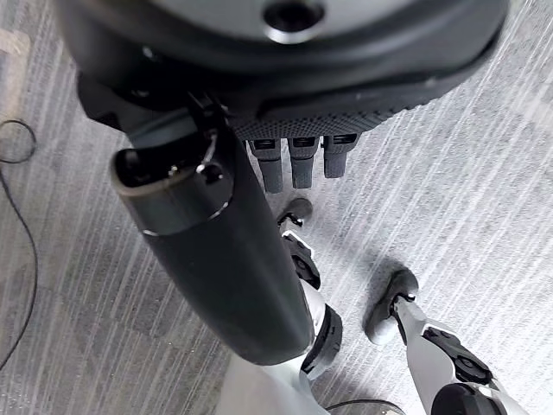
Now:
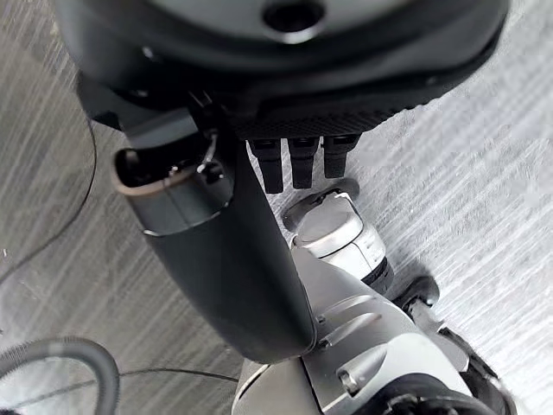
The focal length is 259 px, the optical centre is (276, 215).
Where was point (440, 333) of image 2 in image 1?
[427, 329]
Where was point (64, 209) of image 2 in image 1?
[20, 311]
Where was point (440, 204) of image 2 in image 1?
[391, 198]
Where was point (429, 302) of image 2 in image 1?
[410, 295]
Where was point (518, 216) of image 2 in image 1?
[467, 189]
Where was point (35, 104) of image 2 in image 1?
out of view
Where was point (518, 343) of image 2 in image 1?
[508, 307]
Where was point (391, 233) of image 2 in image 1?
[355, 238]
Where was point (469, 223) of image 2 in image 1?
[424, 208]
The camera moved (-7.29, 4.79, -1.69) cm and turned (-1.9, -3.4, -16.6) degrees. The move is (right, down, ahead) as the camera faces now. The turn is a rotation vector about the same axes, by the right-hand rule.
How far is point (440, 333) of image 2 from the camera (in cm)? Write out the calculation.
In image 1: (427, 329)
Lens distortion: small
Without the rotation = (427, 329) rotated by (1.9, 3.4, 16.6) degrees = (406, 363)
Disparity in x = 406 − 440 = -34 px
Pixels from centre = 406 − 276 = 130 px
Depth = (focal length × move right − pixels from centre × move ahead) / disparity = (259 × (-7.29) − 130 × (-1.69)) / (-34) = (-1888.11 − (-219.7)) / (-34) = -1668.41 / (-34) = 49.1 cm
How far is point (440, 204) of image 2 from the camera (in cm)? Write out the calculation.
In image 1: (391, 198)
Lens distortion: small
Without the rotation = (391, 198) rotated by (1.9, 3.4, 16.6) degrees = (411, 226)
Disparity in x = 411 − 440 = -29 px
Pixels from centre = 411 − 276 = 135 px
Depth = (focal length × move right − pixels from centre × move ahead) / disparity = (259 × (-7.29) − 135 × (-1.69)) / (-29) = (-1888.11 − (-228.15)) / (-29) = -1659.96 / (-29) = 57.2 cm
